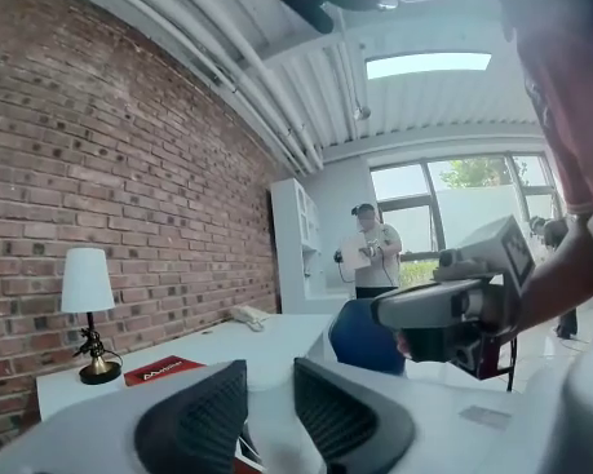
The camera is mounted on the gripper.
Ranking the spot at (145, 200) and the spot at (411, 204) by depth, the farther comes out as the spot at (411, 204).
Ranking the spot at (312, 189) and the spot at (318, 351) by depth, the farther comes out as the spot at (312, 189).
Ranking the spot at (172, 260) and the spot at (399, 140) by depth, the farther comes out as the spot at (399, 140).
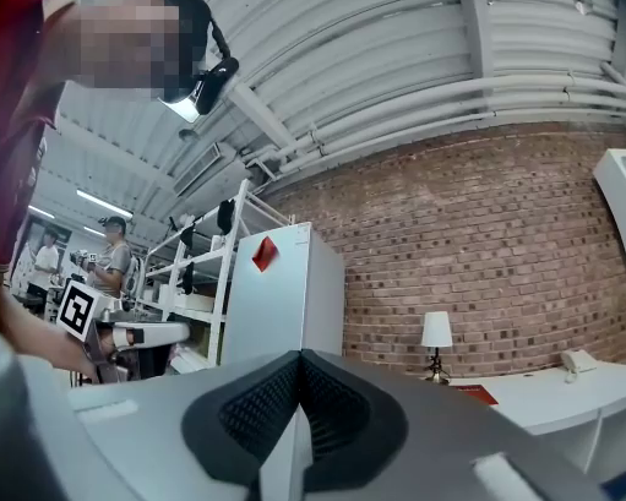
Ranking the spot at (233, 172) and the spot at (428, 347) by depth, the farther comes out as the spot at (233, 172).
Ranking the white cabinet located at (286, 311) and the spot at (339, 266) by depth, the farther comes out as the spot at (339, 266).
Ranking the spot at (401, 210) and the spot at (237, 142) by depth, the farther comes out as the spot at (237, 142).
